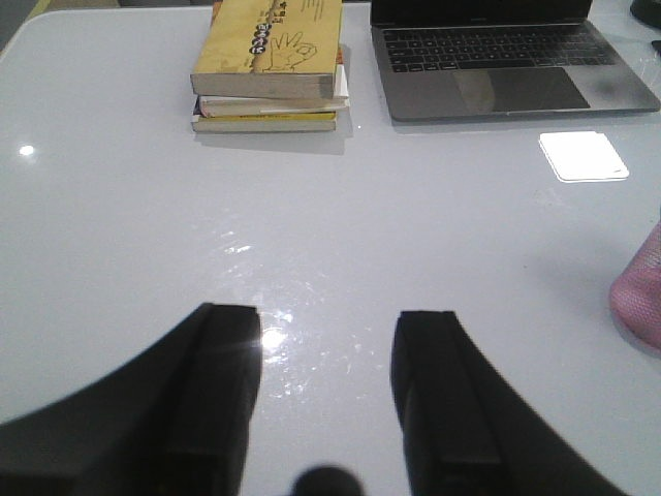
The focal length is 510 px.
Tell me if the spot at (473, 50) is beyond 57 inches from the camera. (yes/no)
no
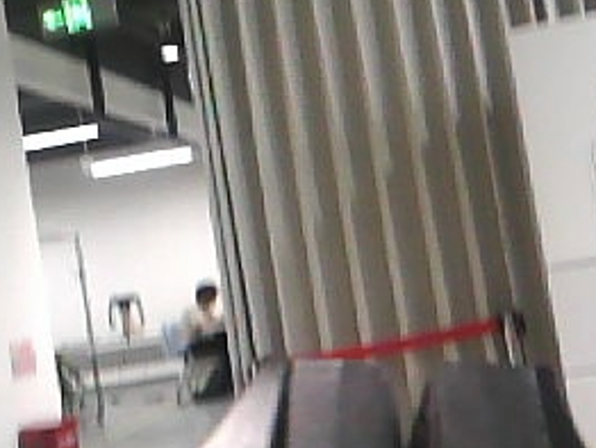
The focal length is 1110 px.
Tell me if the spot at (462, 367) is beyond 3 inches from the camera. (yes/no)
yes
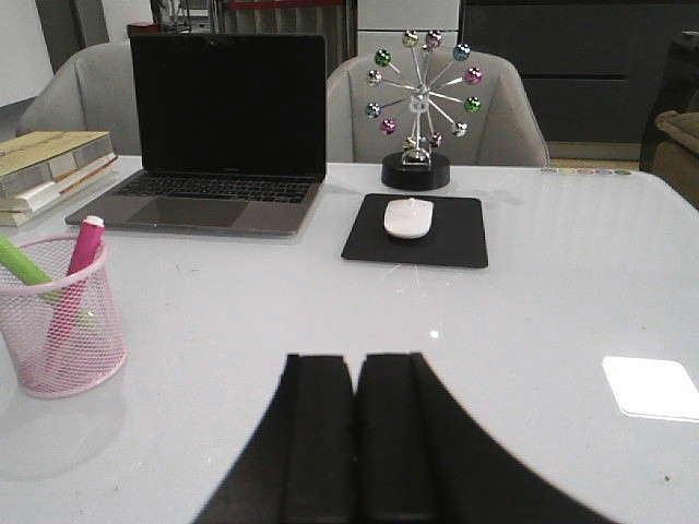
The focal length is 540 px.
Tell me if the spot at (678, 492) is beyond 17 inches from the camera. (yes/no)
no
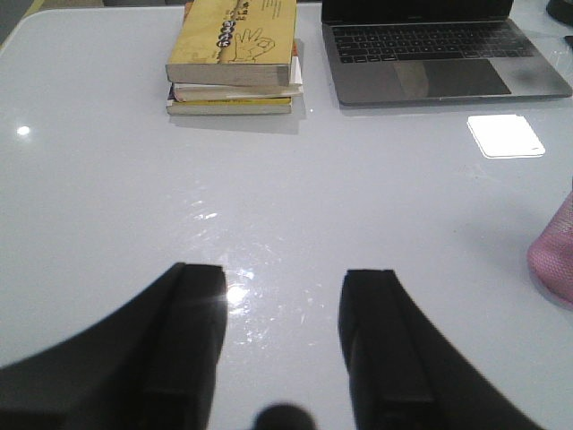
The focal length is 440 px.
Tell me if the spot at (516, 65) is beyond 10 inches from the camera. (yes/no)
yes
